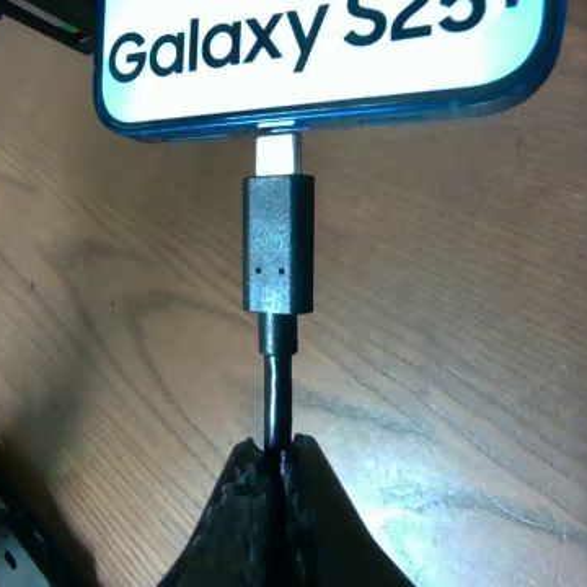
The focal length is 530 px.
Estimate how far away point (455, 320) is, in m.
0.250
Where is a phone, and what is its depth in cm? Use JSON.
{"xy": [217, 67], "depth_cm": 8.2}
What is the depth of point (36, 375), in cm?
40.2
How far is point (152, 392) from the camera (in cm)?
34.0
